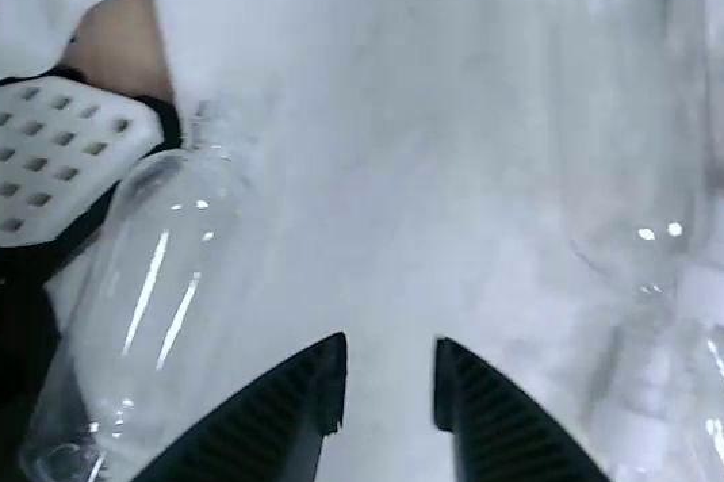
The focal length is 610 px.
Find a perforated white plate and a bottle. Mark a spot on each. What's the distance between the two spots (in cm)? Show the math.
Perforated white plate: at (34, 149), depth ~ 18.8 cm
Bottle: at (169, 280), depth ~ 19.9 cm
Difference across the image ~ 5.6 cm
Depth difference = 19.9 - 18.8 = 1.1 cm
Straight-line distance = sqrt(difference across the image**2 + depth difference**2) = sqrt(5.6**2 + 1.1**2) = 5.7 cm
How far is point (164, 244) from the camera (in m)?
0.198
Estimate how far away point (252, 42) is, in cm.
20.0
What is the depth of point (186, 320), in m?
0.200
